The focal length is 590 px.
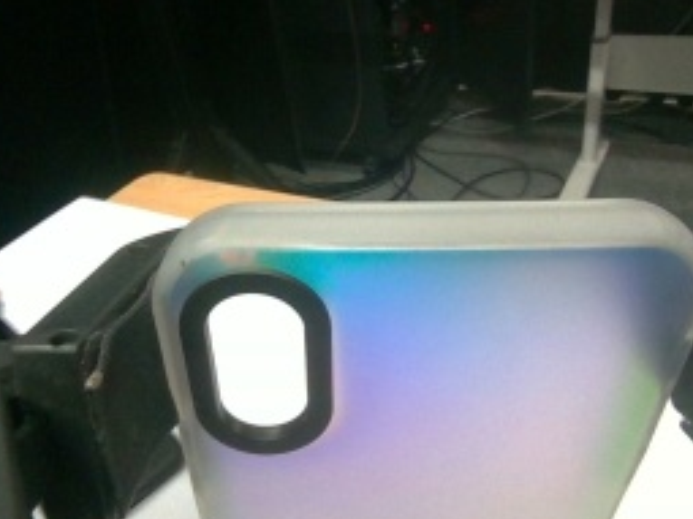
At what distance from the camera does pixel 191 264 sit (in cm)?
6.8

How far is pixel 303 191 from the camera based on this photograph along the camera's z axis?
5.746 feet

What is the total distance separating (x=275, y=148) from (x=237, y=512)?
5.359ft

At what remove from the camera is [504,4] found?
167.1 centimetres

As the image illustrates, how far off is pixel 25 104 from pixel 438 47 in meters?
1.35

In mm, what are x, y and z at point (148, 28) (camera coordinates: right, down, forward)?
(-496, -579, 1459)

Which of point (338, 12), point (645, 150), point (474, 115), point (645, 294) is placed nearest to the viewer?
point (645, 294)

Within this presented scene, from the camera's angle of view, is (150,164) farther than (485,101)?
No

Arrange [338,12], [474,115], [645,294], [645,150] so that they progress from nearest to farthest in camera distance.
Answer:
[645,294]
[338,12]
[645,150]
[474,115]

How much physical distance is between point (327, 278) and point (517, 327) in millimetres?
24

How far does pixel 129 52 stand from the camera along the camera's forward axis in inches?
57.79

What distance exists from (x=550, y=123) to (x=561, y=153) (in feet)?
0.69

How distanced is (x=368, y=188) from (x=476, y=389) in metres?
1.78

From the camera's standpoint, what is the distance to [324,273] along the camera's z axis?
0.07m

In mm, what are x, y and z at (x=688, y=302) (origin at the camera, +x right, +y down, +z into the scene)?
(41, 5, 70)

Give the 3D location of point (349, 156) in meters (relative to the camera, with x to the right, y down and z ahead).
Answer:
(0.009, -0.310, 1.758)

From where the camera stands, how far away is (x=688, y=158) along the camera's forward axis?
1715 millimetres

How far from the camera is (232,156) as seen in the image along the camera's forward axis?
1.67 m

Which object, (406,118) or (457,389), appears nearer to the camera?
(457,389)

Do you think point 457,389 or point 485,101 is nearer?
point 457,389

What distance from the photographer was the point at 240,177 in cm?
171.8

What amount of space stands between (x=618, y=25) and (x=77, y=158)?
150.3 cm

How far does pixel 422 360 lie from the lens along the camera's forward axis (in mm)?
74
